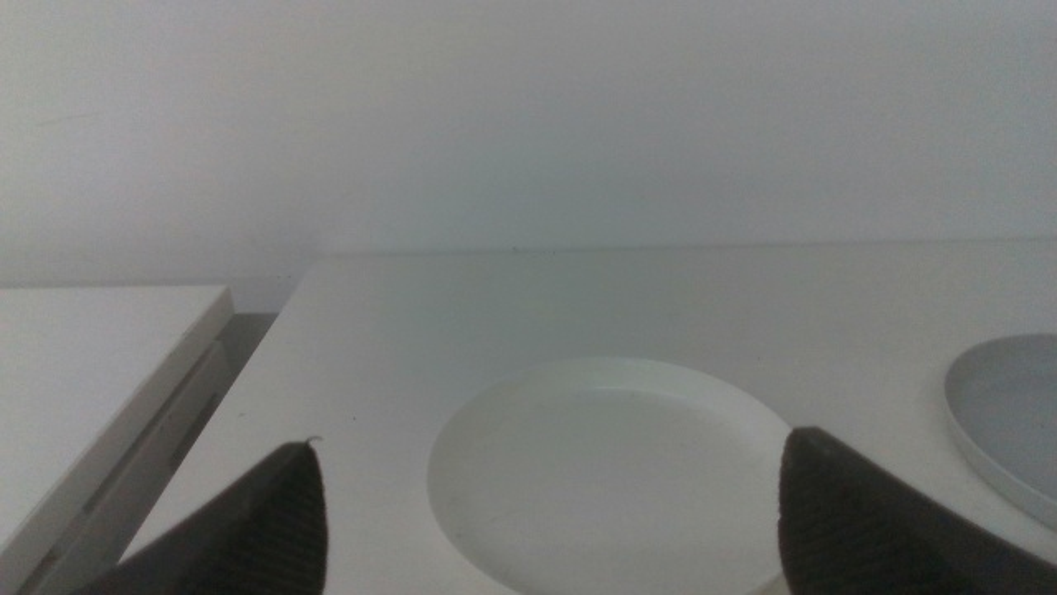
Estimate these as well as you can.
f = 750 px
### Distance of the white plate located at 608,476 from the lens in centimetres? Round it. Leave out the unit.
38

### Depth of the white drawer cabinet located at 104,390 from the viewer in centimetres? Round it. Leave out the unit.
46

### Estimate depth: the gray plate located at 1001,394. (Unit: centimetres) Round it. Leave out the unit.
43

